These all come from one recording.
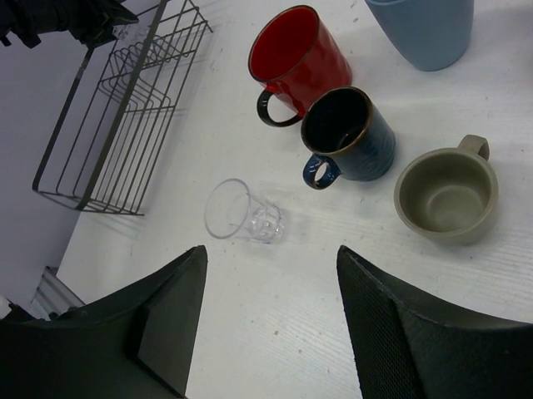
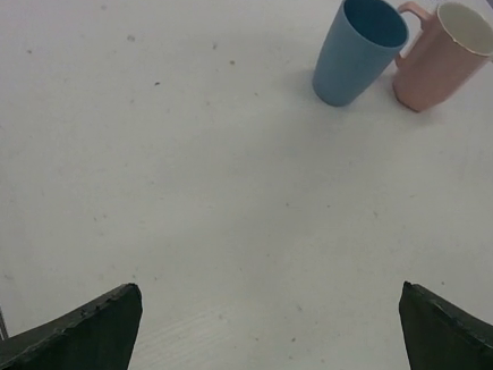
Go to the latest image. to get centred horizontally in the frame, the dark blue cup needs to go left.
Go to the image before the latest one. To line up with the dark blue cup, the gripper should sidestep right.
